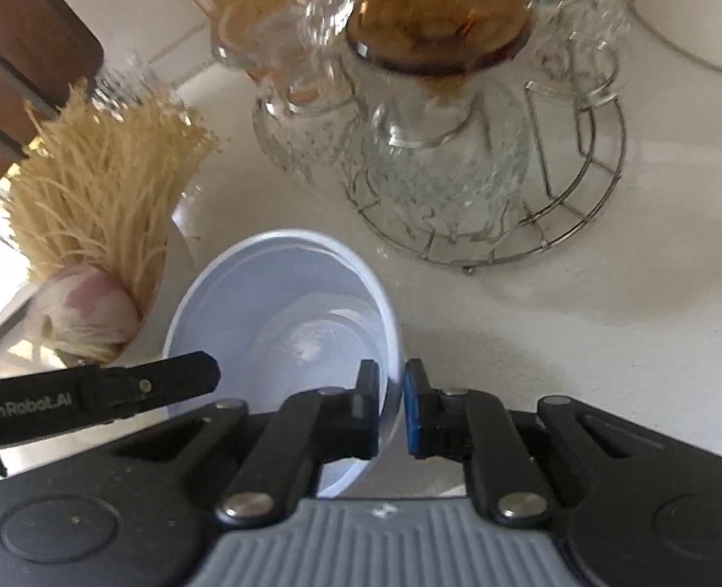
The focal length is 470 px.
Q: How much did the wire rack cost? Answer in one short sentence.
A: I can't tell what the rack cost from a photo.
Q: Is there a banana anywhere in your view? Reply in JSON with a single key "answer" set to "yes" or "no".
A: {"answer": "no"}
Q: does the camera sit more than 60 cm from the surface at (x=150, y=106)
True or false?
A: False.
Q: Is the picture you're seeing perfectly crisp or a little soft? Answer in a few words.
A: A little soft
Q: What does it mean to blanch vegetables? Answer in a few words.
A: Boil briefly, then chill quickly
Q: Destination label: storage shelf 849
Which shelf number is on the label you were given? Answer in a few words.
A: Shelf 849
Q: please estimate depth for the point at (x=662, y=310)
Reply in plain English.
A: I'd say 18.8 cm.
